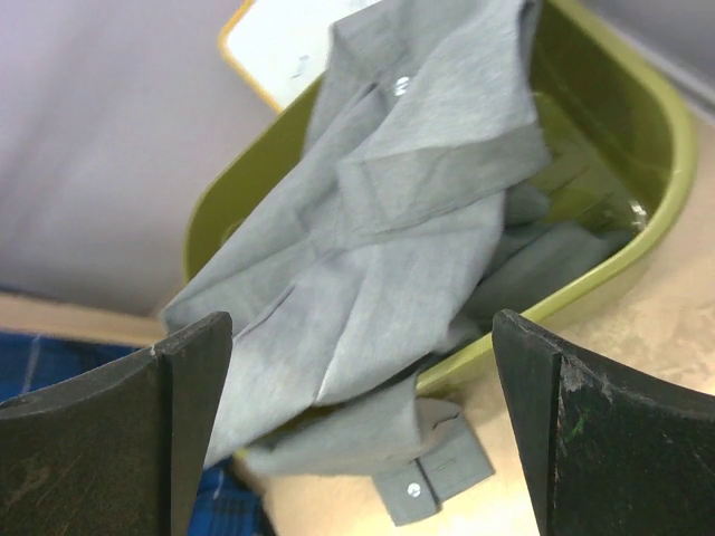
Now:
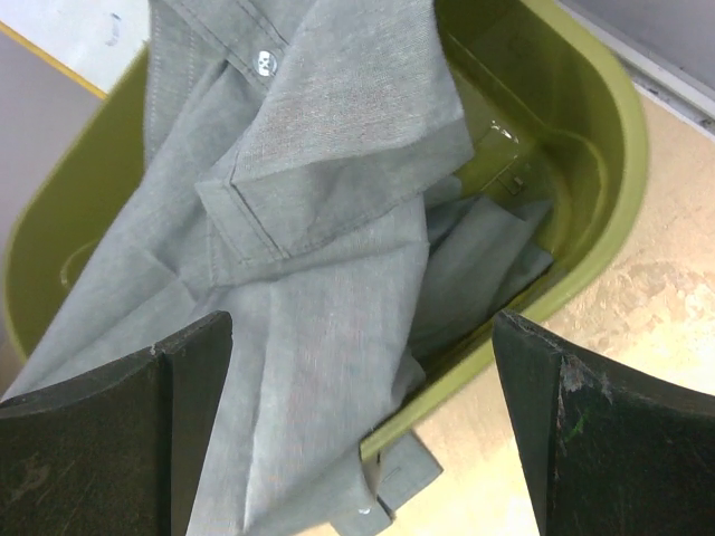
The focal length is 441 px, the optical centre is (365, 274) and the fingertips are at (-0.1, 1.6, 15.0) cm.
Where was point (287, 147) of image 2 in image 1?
[405, 137]
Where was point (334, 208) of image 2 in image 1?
[431, 191]
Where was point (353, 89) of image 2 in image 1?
[458, 99]
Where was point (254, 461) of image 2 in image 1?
[334, 356]
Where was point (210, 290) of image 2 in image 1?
[328, 251]
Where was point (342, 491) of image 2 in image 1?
[394, 415]
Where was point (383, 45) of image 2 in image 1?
[482, 68]
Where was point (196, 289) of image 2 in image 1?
[318, 248]
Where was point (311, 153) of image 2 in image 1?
[421, 142]
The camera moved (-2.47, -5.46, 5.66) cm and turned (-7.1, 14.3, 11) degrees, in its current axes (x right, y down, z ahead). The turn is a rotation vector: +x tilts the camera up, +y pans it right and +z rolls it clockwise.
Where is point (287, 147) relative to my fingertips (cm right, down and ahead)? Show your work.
Same point in image 1: (405, 137)
Lens distortion: small
Without the rotation = (405, 137) rotated by (7.1, -14.3, -11) degrees = (260, 77)
Disparity in y = 77 - 147 = -70 px
Pixels from centre = 77 - 274 = -197 px
Depth = (focal length × move down - pixels from centre × move ahead) / disparity = (441 × (-5.46) - (-197) × 5.66) / (-70) = (-2407.86 - (-1115.02)) / (-70) = -1292.84 / (-70) = 18.5 cm
Right of the camera = (x - centre x) × depth / focal length = (287 - 365) × 18.5 / 441 = -3.3 cm
Down from the camera = (y - centre y) × depth / focal length = (147 - 274) × 18.5 / 441 = -5.3 cm
Offset = (right, down, depth) - fingertips = (-3.3, -5.3, 18.5) - (-0.1, 1.6, 15.0) = (-3.2, -6.9, 3.5) cm
Between the fingers? no
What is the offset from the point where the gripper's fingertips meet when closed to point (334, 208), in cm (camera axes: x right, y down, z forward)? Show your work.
Same point in image 1: (431, 191)
Lens distortion: small
Without the rotation = (431, 191) rotated by (7.1, -14.3, -11) degrees = (298, 132)
Disparity in y = 132 - 208 = -76 px
Pixels from centre = 132 - 274 = -142 px
Depth = (focal length × move down - pixels from centre × move ahead) / disparity = (441 × (-5.46) - (-142) × 5.66) / (-76) = (-2407.86 - (-803.72)) / (-76) = -1604.14 / (-76) = 21.1 cm
Right of the camera = (x - centre x) × depth / focal length = (334 - 365) × 21.1 / 441 = -1.5 cm
Down from the camera = (y - centre y) × depth / focal length = (208 - 274) × 21.1 / 441 = -3.2 cm
Offset = (right, down, depth) - fingertips = (-1.5, -3.2, 21.1) - (-0.1, 1.6, 15.0) = (-1.4, -4.8, 6.1) cm
Between the fingers? no
